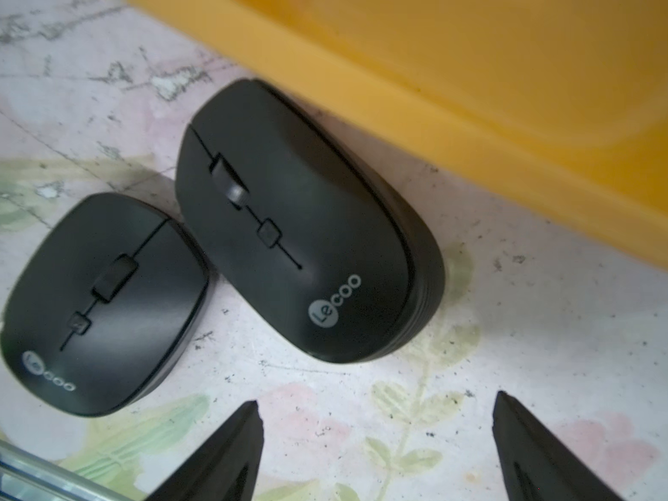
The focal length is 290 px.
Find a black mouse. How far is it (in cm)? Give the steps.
Location: (316, 239)
Edges: (240, 293), (363, 163)
Apparent span = sqrt((363 - 240)**2 + (293 - 163)**2) = 179 px
Real span ~ 5.6 cm
Depth = focal length * real span / apparent span = 290 * 5.6 / 179 = 9.1 cm
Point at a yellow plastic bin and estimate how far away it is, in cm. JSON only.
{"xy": [612, 111], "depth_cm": 8.5}
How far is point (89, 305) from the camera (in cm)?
9.9
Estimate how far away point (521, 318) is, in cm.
11.6
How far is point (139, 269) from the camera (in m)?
0.100
